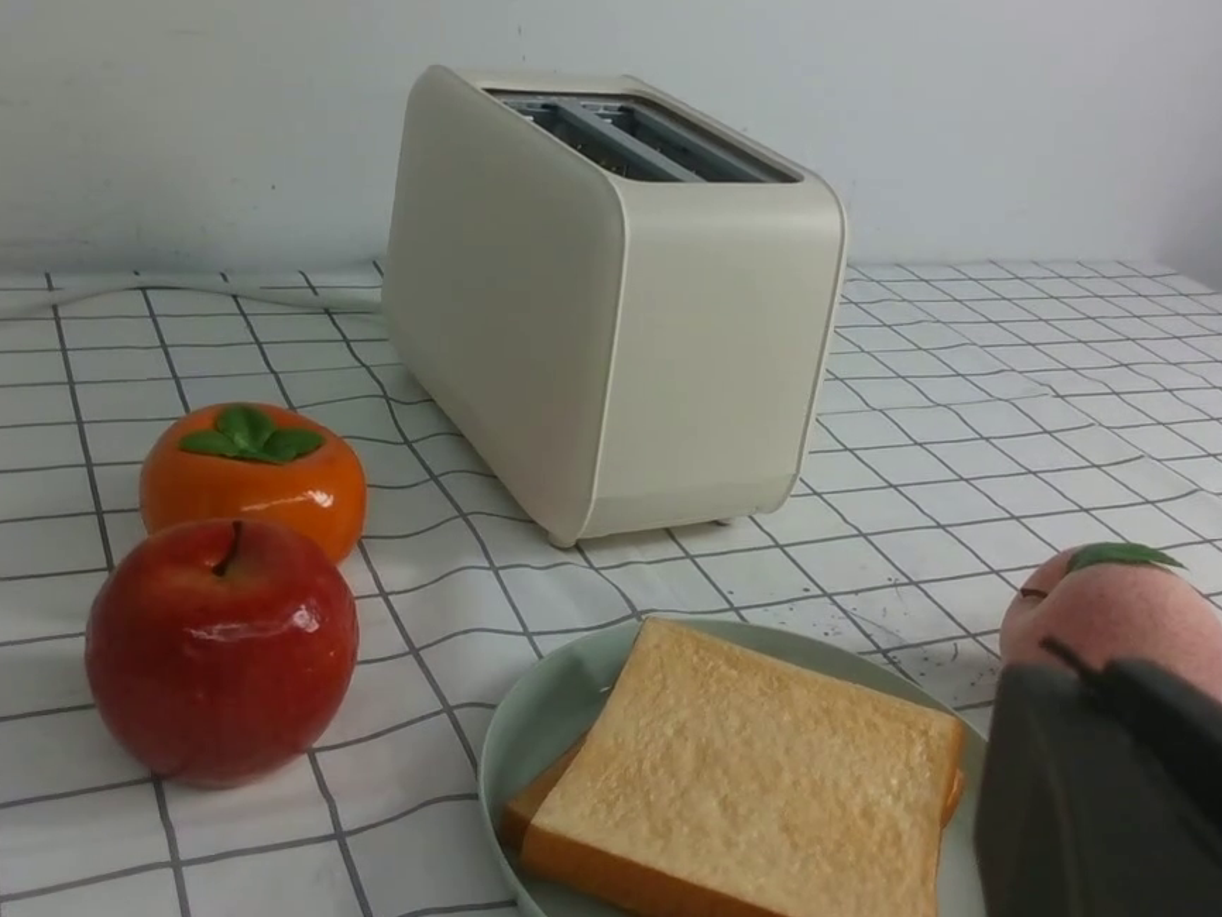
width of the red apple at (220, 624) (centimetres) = 8
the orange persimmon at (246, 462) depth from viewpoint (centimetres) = 46
